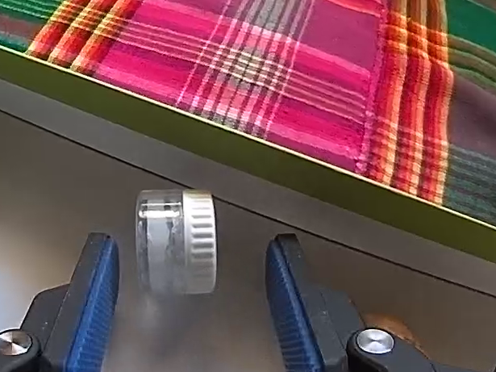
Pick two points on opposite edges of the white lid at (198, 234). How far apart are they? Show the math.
Actual size ≈ 2.5 cm
Opposite edges: (198, 191), (200, 293)
Size in pixels = √((200 - 198)² + (293 - 191)²) = 102 px
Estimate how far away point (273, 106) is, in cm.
16.7
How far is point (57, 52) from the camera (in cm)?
17.6
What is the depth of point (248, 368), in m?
0.118
